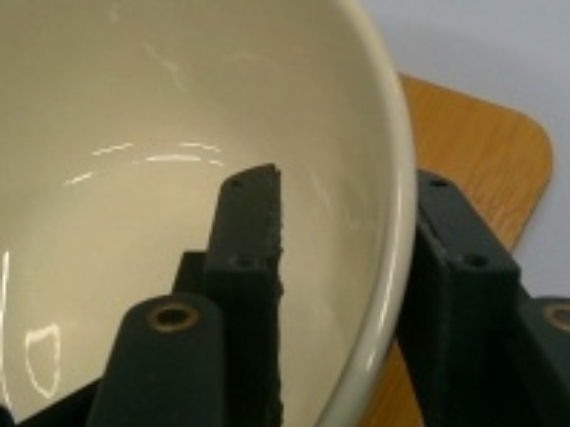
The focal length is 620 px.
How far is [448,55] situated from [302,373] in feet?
0.313

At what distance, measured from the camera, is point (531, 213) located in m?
0.138

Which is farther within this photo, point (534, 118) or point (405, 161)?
point (534, 118)

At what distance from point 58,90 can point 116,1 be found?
28mm

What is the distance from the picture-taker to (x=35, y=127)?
144mm

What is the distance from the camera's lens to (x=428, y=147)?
5.92 inches

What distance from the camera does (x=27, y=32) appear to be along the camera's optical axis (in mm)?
128

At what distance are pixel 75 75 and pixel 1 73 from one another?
0.016 metres

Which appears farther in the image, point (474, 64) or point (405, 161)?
point (474, 64)

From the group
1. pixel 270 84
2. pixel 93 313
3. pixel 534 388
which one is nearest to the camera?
pixel 534 388

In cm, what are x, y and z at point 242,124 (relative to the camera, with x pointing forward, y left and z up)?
(13.9, 1.0, 2.0)

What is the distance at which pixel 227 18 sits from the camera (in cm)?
11.6

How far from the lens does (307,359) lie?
0.384 ft

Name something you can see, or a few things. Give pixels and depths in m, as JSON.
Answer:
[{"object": "small wooden mat", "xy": [476, 141], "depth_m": 0.147}, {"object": "cream bowl", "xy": [30, 196], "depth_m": 0.149}]

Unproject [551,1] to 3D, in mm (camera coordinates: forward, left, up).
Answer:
(164, -71, 57)

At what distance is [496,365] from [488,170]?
0.078 meters

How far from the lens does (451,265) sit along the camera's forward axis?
71 millimetres

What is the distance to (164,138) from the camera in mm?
153
